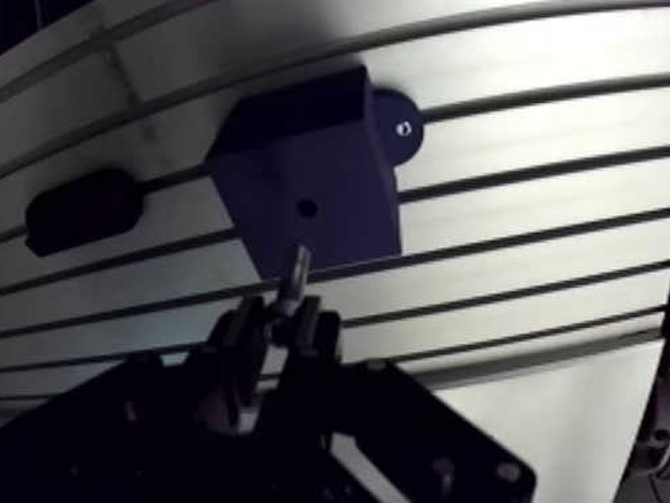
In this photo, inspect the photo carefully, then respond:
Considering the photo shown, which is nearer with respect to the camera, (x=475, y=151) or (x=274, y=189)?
(x=274, y=189)

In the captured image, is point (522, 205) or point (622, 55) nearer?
point (622, 55)

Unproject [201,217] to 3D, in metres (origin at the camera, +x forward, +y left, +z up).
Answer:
(0.330, 0.088, 0.023)

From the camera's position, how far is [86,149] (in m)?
0.301

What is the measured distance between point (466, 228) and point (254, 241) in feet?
0.469

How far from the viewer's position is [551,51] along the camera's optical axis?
243 millimetres

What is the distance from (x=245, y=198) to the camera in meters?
0.234

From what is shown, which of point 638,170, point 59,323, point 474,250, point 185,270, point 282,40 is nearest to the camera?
point 282,40

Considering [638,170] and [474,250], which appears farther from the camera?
[474,250]

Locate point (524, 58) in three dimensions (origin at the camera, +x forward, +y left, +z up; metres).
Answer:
(0.247, -0.100, 0.105)

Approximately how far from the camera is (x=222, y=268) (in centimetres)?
35.8

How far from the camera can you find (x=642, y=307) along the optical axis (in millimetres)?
355

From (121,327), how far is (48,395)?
0.195 meters

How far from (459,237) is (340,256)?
10.9cm

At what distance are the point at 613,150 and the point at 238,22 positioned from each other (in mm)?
229

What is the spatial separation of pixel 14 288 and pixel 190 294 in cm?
18.1

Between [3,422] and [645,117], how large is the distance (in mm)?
739

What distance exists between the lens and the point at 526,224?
316mm

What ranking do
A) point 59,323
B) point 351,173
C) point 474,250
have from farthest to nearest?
point 59,323, point 474,250, point 351,173

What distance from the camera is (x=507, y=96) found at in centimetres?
27.1

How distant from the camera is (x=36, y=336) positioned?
0.429 m

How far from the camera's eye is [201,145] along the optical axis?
0.972 feet

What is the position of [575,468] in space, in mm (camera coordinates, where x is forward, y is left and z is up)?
(504, -274, -251)
